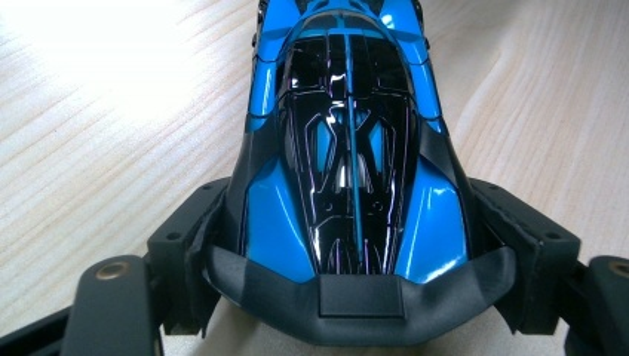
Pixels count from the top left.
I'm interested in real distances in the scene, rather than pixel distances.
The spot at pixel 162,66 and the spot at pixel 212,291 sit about 11.7 centimeters from each other.
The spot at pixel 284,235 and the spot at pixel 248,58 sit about 10.8 centimeters from each other.
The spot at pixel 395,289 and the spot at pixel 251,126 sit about 5.4 centimeters from each other.
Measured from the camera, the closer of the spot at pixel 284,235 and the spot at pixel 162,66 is the spot at pixel 284,235.
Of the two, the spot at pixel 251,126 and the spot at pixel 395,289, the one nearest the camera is the spot at pixel 395,289.
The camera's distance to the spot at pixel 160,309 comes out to 6.2 centimeters.
